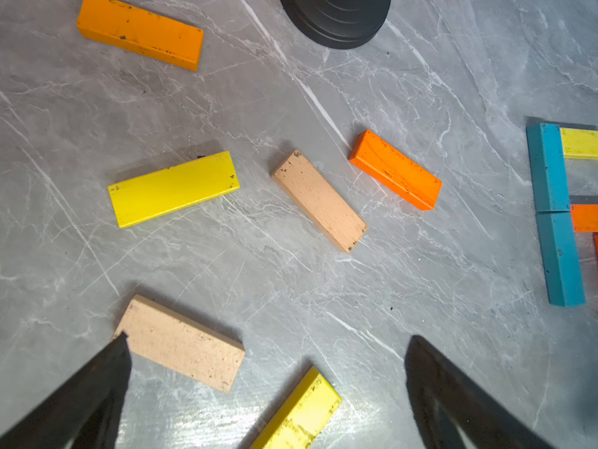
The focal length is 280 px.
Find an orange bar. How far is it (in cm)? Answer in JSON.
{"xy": [376, 157], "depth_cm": 25.2}
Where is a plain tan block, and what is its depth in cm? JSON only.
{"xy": [177, 342], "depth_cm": 19.6}
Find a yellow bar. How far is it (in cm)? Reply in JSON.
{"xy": [166, 190], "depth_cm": 20.5}
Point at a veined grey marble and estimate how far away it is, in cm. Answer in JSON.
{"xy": [23, 115], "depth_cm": 20.2}
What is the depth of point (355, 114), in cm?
26.9
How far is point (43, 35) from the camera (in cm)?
21.1
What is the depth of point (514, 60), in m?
0.330
